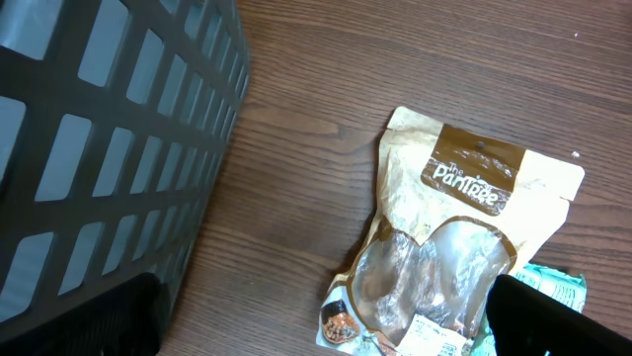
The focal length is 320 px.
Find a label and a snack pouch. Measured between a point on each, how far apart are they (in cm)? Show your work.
Label: pixel (470, 171), depth ≈ 26.1 cm
Snack pouch: pixel (475, 194), depth ≈ 25.9 cm
Gap across the image ≈ 1.9 cm
Depth gap = 26.1 - 25.9 = 0.2 cm
Distance = √(gap across the image² + depth gap²) = √(1.9² + 0.2²) = 1.9 cm
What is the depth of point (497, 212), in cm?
25.7
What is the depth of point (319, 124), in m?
0.30
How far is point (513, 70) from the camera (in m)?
0.30
